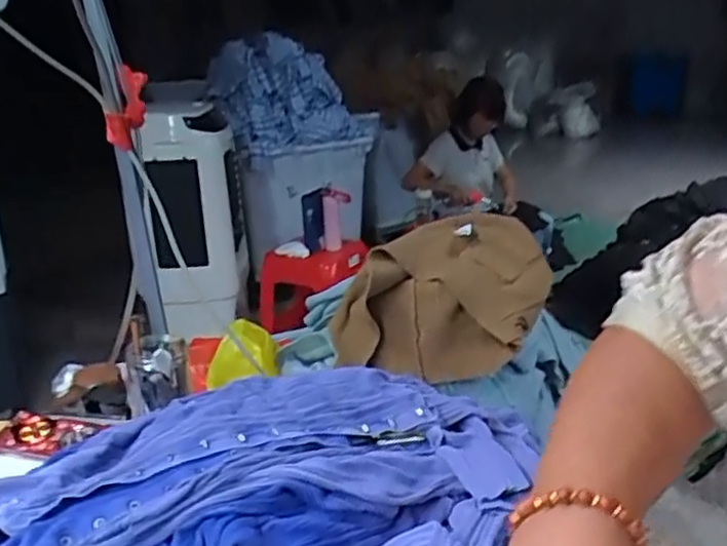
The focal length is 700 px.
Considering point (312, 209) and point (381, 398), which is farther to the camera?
point (312, 209)

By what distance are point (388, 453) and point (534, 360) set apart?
43.7 centimetres

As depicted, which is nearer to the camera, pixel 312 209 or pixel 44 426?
pixel 44 426

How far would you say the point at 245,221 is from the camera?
2.900m

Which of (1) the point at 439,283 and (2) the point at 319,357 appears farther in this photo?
(2) the point at 319,357

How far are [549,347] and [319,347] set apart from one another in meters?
0.405

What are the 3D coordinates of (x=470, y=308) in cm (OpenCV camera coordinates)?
(16.3, 5.4, 105.9)

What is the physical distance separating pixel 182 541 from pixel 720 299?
532 millimetres

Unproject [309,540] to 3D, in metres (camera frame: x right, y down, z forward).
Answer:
(-0.053, 0.263, 0.686)

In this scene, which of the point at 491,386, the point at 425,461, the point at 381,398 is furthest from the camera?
the point at 491,386

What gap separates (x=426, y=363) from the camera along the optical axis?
3.495ft

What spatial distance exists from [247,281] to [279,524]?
221.4 centimetres

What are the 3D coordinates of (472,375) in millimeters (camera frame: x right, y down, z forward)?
(174, 162, 1106)

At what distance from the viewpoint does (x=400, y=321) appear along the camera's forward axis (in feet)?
3.644

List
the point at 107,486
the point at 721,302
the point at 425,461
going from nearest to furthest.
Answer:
1. the point at 721,302
2. the point at 107,486
3. the point at 425,461

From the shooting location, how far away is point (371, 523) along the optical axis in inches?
28.44

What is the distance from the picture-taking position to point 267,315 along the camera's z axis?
2.485 meters

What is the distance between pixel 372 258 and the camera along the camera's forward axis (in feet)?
3.727

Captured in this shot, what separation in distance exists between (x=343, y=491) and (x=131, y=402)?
36.1 centimetres

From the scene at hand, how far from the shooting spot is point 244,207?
287.0 centimetres

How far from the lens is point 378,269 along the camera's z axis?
1123 mm

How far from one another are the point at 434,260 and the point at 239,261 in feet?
5.820

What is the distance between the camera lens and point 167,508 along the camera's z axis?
682 mm
